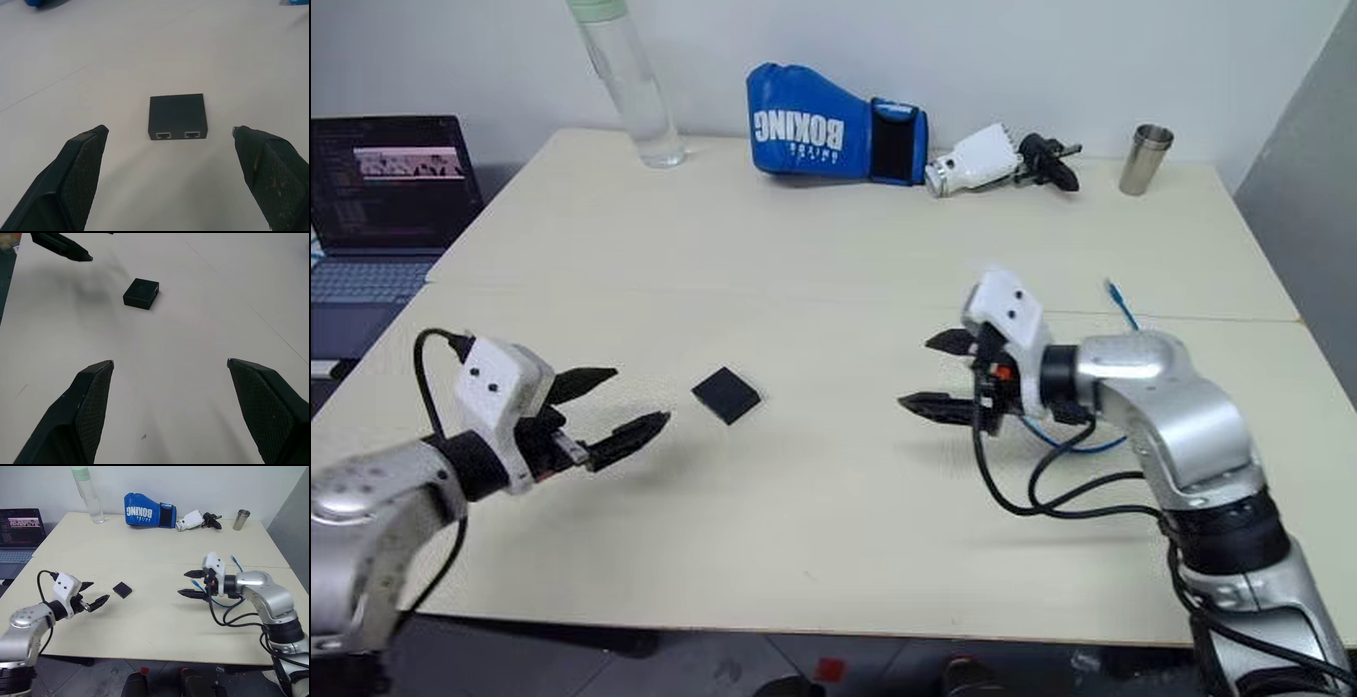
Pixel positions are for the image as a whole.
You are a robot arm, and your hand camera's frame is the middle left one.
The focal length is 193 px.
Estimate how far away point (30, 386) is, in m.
0.21
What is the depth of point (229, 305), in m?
0.29
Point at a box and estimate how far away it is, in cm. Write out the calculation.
Position in the image: (140, 293)
Opposite edges: (126, 290), (156, 296)
Span in the image = sqrt((156 - 126)**2 + (296 - 290)**2) = 31 px
Real span ~ 4.7 cm
Depth = focal length * real span / span in the image = 193 * 4.7 / 31 = 29.3 cm
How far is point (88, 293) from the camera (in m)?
0.32
